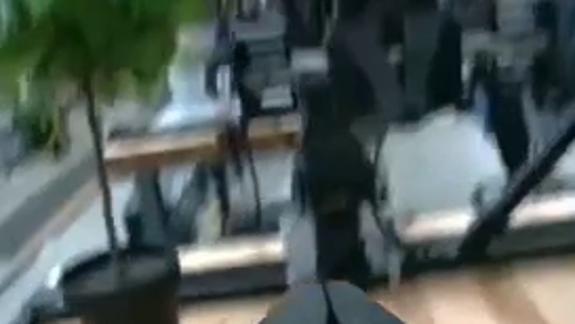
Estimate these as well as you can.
Depth to the spot at pixel (472, 53), please. Measure in mm.
386 mm
Tell me how far into the scene the spot at pixel (348, 211) sits, measured from the camera. Measure in mm.
764 mm
Say the depth of the spot at pixel (426, 72). Measure in mm.
386 mm
In this picture, how far from the camera is the spot at pixel (62, 186) in mm?
5133 mm
